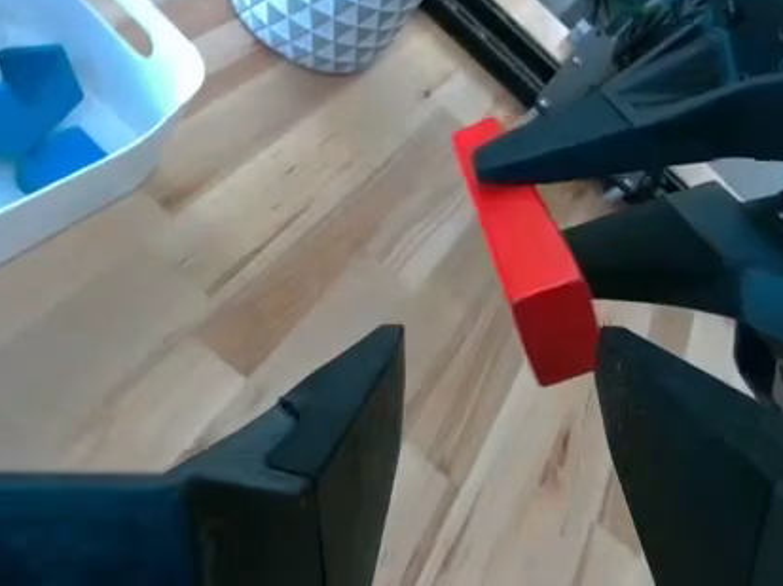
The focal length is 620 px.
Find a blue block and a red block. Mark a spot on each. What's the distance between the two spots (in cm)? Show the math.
Blue block: pixel (69, 150), depth ≈ 29.5 cm
Red block: pixel (546, 289), depth ≈ 11.4 cm
Difference in the image plane ≈ 21.2 cm
Depth difference = 29.5 − 11.4 = 18.1 cm
Straight-line distance = √(difference in the image plane² + depth difference²) = √(21.2² + 18.1²) = 27.9 cm
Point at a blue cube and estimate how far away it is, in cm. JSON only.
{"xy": [36, 65], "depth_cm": 30.9}
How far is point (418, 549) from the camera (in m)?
0.32
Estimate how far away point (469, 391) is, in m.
0.39
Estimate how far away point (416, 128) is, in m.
0.49
